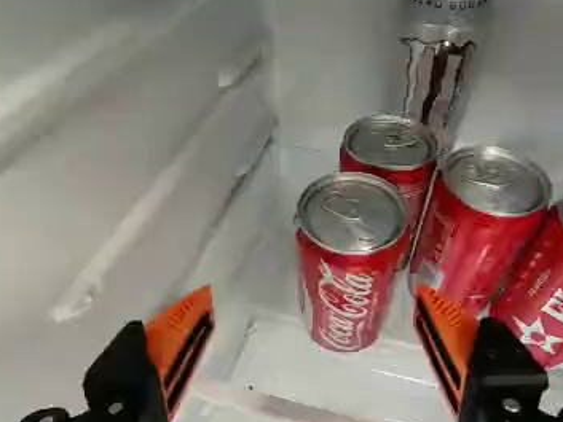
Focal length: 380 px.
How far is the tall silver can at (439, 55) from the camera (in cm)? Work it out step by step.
Physical span ≈ 4.7 cm
Opposite edges: (404, 49), (473, 61)
Span in the image = sqrt((473 - 404)^2 + (61 - 49)^2) = 70 px
Depth = focal length * physical span / span in the image = 380 * 4.7 / 70 = 25.5 cm
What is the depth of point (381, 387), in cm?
42.5
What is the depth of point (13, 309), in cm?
15.2
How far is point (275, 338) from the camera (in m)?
0.461
